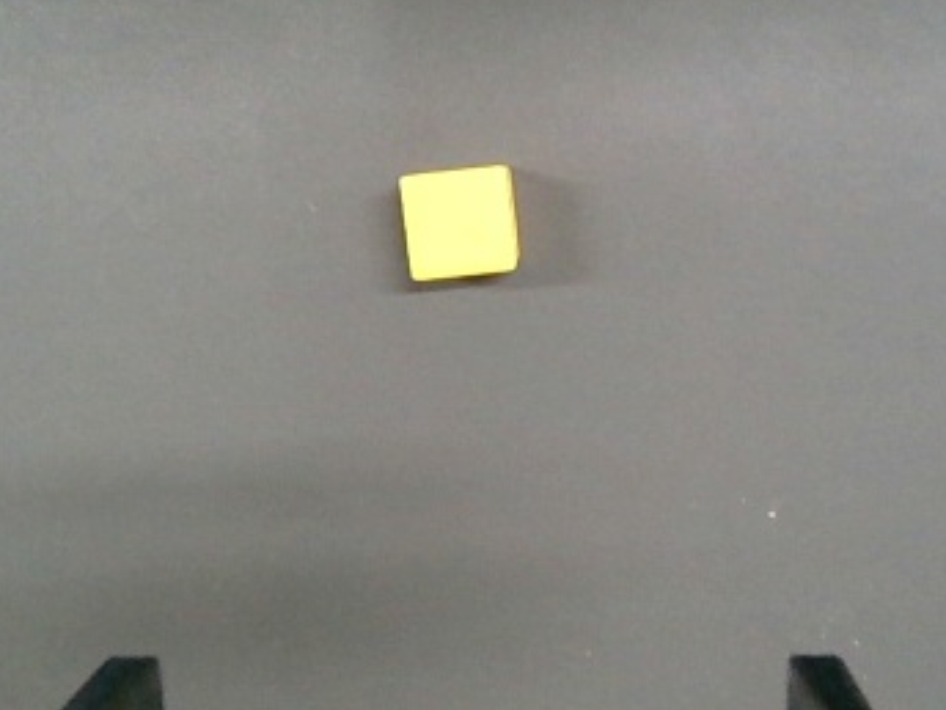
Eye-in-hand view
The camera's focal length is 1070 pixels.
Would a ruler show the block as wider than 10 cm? no
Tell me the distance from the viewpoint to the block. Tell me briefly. 50.4 cm from the camera.
